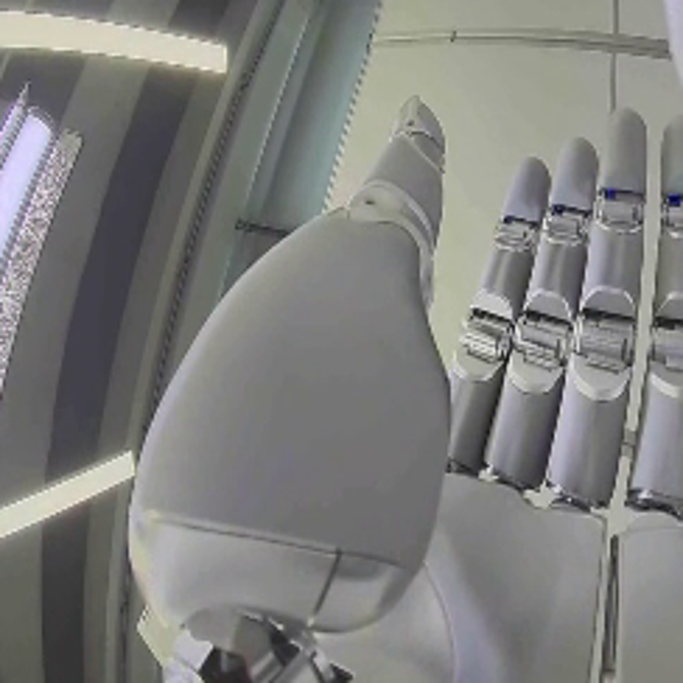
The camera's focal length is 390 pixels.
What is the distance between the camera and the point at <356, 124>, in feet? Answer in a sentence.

Measured from the camera, the point at <356, 124> is 4.1 ft away.

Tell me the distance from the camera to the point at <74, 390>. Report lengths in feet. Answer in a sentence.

Seen from the camera, the point at <74, 390> lies at a depth of 5.8 ft.

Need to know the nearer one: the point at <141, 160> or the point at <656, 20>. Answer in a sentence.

In the depth comparison of the point at <141, 160> and the point at <656, 20>, the closer one is the point at <656, 20>.

